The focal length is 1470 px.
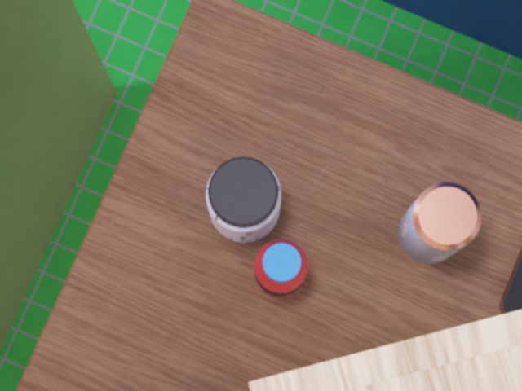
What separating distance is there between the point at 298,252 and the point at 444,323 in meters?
0.160

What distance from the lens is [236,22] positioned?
129.1 centimetres

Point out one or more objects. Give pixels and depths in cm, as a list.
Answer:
- jar [244, 199]: 115.7 cm

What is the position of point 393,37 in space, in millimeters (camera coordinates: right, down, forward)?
(195, -234, 2169)

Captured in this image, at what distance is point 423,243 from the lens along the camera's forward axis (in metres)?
1.144

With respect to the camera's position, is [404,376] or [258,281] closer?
[404,376]

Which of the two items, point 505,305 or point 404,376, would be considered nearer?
point 404,376

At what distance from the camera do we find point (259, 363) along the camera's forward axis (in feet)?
4.106

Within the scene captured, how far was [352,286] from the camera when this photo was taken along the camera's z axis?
1.260 metres

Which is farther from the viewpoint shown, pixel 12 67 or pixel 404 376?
pixel 12 67

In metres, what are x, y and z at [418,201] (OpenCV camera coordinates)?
(0.122, 0.005, 1.137)

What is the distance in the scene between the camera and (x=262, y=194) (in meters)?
1.158

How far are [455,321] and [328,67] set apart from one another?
24.6 centimetres

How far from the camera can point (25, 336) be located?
6.925 ft

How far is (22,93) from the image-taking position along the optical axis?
1.597 m

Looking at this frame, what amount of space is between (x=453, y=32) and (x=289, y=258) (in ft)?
3.554

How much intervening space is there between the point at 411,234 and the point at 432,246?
3.8cm

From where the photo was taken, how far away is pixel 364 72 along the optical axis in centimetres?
128.5
